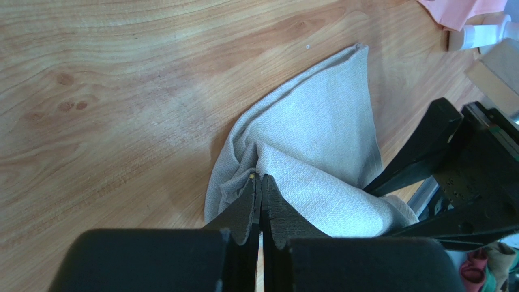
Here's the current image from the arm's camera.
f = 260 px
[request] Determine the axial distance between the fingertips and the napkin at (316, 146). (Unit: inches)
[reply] About 2.2 in.
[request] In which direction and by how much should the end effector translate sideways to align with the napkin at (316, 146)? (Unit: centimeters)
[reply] Right 4.3 cm.
